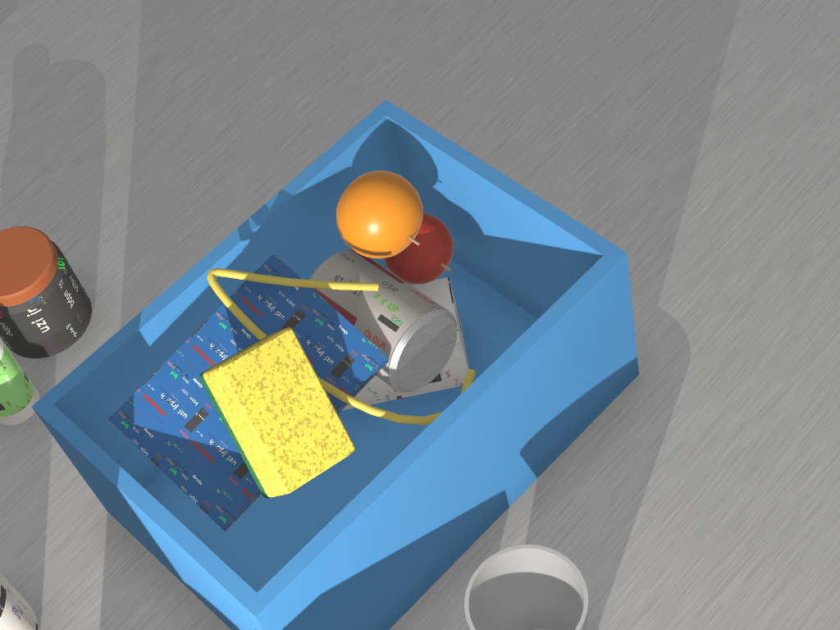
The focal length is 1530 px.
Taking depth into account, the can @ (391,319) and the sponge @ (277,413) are 0.13 m apart.
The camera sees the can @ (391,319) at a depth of 1.17 m.
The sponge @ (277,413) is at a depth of 1.09 m.
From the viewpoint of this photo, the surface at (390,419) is 1.13 m away.
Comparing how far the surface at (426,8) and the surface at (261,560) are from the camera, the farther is the surface at (426,8).
